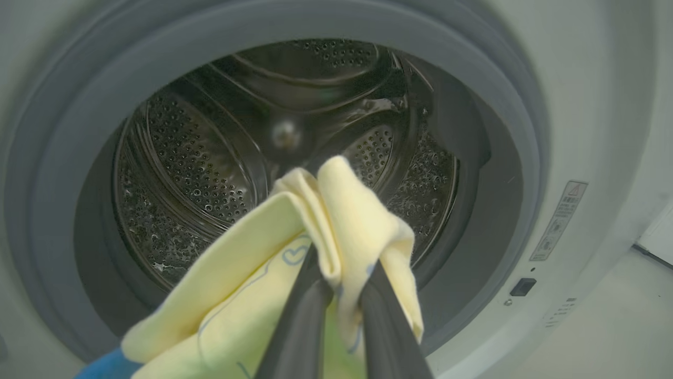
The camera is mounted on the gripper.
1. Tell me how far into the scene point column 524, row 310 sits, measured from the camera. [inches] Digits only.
8.9
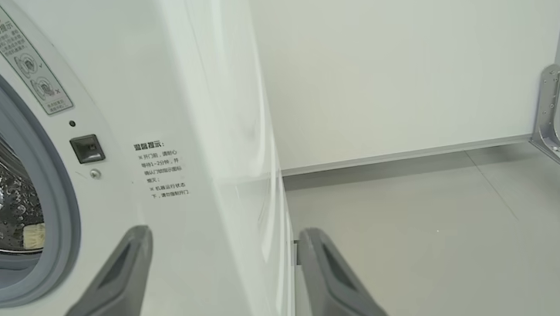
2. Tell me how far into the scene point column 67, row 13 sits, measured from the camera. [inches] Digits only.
8.0
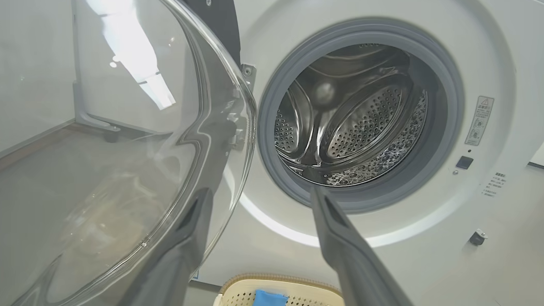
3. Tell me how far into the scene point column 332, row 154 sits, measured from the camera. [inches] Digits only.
26.5
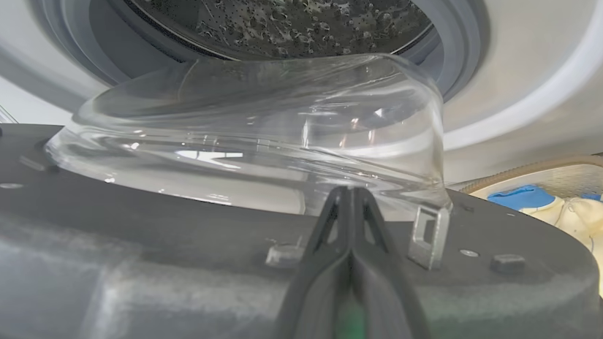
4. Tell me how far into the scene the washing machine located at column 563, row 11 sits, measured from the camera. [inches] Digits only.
7.2
